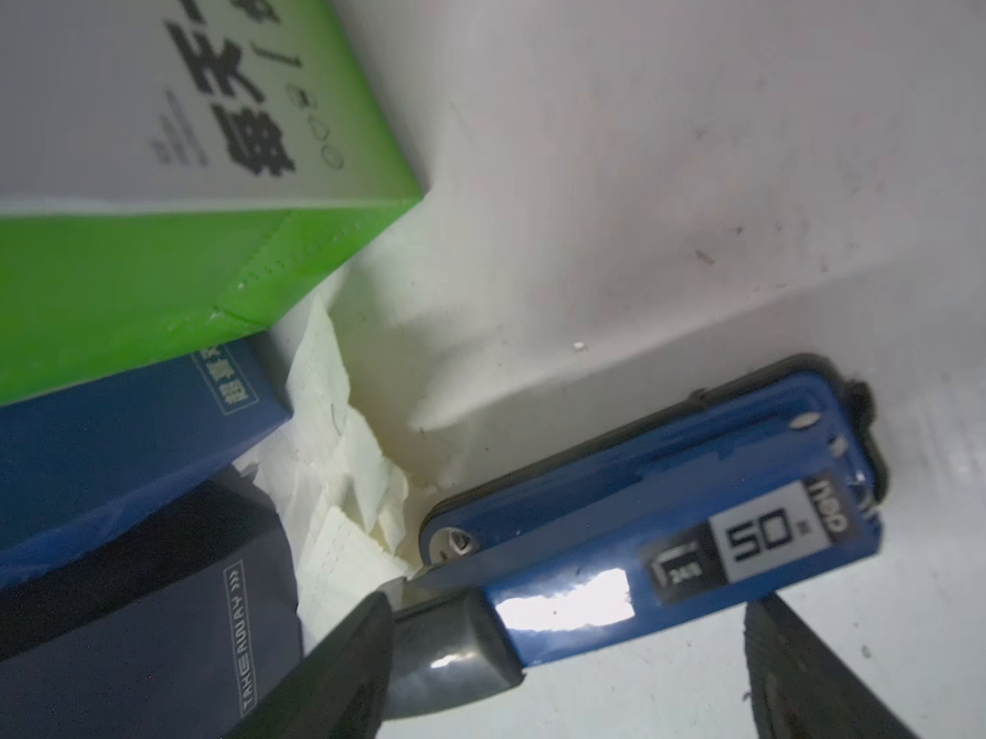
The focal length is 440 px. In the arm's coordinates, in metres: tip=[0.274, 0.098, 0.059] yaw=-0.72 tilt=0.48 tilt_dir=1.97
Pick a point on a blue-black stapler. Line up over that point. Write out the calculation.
Blue-black stapler: pixel (633, 550)
Where the gripper would land: (556, 605)
Gap right in the picture ≈ 0.014 m
Gap up in the picture ≈ 0.014 m
Picture right, in the arm's axes = (cos(yaw), sin(yaw)) = (cos(-0.72), sin(-0.72)) = (0.752, -0.659)
Picture up, in the arm's axes = (-sin(yaw), cos(yaw)) = (0.659, 0.752)
Move = gap right × picture right + gap up × picture up = 0.014 × (0.752, -0.659) + 0.014 × (0.659, 0.752) = (0.020, 0.001) m
Target = tip + move = (0.274, 0.098) + (0.020, 0.001) = (0.294, 0.099) m
Distance to move = √(0.020² + 0.001²) = 0.02002 m
Lined up already (within 0.02 m)? 0.02002 ≥ 0.02, so no
